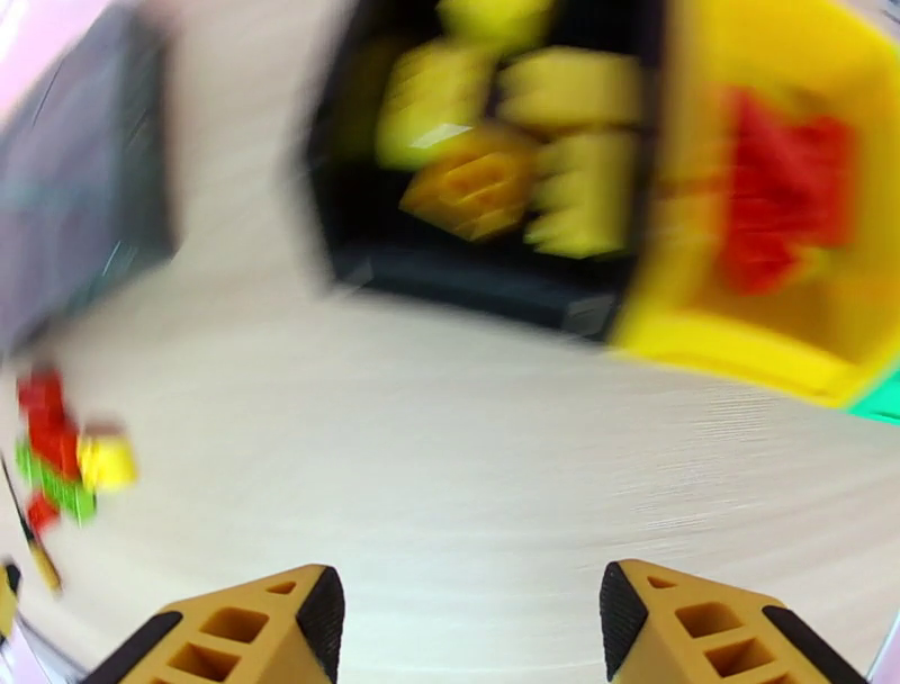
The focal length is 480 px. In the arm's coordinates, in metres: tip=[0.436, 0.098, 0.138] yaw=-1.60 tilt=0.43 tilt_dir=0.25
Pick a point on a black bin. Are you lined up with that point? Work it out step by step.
Black bin: at (471, 282)
Where the gripper would land: (504, 443)
Gap right in the image ≈ -0.009 m
Gap up in the image ≈ 0.070 m
Image right, in the arm's axes = (cos(yaw), sin(yaw)) = (cos(-1.60), sin(-1.60)) = (-0.029, -1.000)
Image up, in the arm's axes = (-sin(yaw), cos(yaw)) = (1.000, -0.029)
Move = gap right × image right + gap up × image up = -0.009 × (-0.029, -1.000) + 0.070 × (1.000, -0.029) = (0.070, 0.007) m
New position = tip + move = (0.436, 0.098) + (0.070, 0.007) = (0.506, 0.105) m
Length of the move = √(0.070² + 0.007²) = 0.070 m
Lined up (within 0.02 m)? 0.070 ≥ 0.02, so no
